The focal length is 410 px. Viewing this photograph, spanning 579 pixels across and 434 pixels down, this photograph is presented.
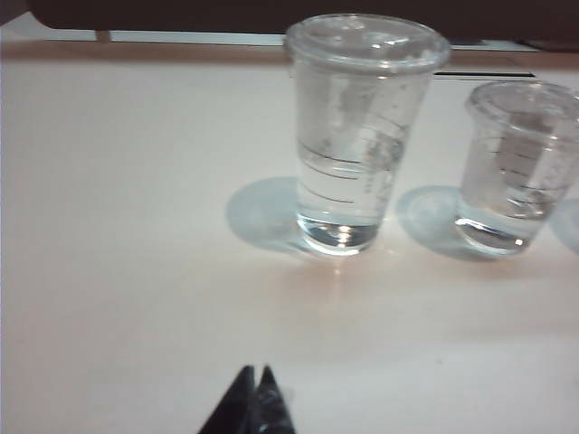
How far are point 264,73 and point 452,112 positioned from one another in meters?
0.272

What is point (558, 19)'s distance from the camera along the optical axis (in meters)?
0.726

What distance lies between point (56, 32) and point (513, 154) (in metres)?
0.744

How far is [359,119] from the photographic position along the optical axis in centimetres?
23.5

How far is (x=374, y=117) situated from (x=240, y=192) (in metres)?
0.167

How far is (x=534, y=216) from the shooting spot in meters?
0.289

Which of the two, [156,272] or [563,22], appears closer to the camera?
[156,272]

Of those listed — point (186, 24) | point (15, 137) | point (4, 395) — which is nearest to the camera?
point (4, 395)

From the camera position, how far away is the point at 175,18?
2.233 ft

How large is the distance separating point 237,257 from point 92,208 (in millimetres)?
135

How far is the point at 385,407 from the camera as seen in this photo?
218 mm

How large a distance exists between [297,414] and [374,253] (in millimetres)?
137

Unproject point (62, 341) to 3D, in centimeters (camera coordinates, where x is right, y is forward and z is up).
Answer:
(-13.6, 24.0, -7.2)

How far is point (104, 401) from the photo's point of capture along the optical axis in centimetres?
21.3

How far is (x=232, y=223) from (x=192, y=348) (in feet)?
0.382

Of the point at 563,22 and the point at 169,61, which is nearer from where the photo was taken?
the point at 169,61

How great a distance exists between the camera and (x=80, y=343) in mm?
240

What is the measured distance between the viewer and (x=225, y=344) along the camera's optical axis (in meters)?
0.243

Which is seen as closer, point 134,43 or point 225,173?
point 225,173

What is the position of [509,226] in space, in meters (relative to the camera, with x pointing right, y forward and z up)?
(0.153, 0.296, -0.006)

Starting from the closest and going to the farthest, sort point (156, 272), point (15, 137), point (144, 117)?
point (156, 272) → point (15, 137) → point (144, 117)

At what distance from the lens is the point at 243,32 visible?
702 millimetres

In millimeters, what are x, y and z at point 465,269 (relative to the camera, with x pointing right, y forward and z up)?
(123, 302, -38)
